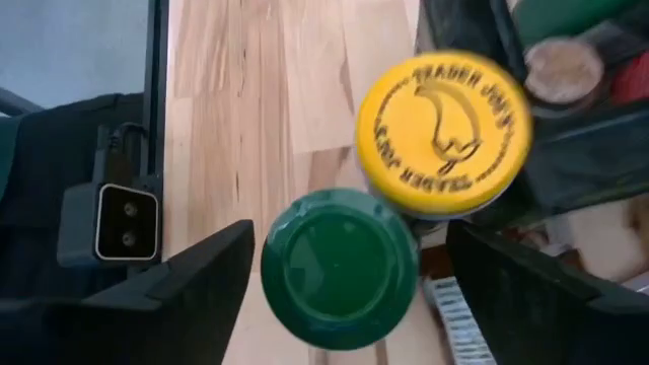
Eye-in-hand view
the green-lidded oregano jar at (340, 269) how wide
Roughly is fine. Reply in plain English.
Looks like 4 centimetres.
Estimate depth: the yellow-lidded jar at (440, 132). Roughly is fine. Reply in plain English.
Its depth is about 9 centimetres.
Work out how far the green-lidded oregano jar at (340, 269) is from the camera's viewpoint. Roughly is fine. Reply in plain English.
Its depth is about 9 centimetres.
